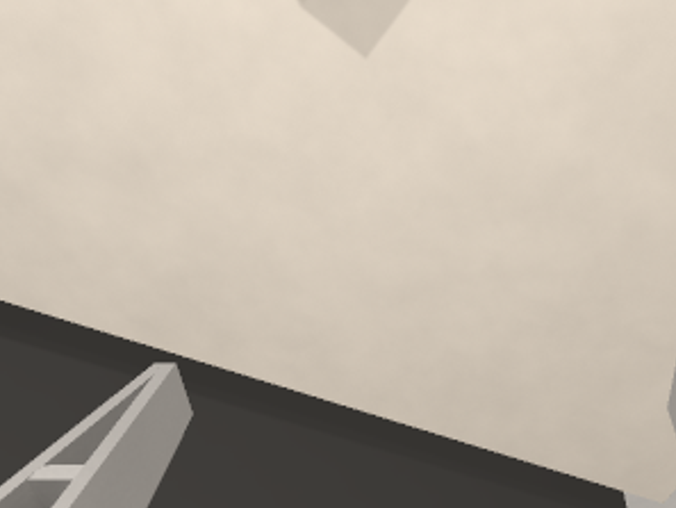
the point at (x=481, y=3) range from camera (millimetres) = 362
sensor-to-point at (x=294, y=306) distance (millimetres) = 531
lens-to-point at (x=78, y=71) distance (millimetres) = 463
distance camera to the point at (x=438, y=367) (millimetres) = 532
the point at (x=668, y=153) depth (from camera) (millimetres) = 378
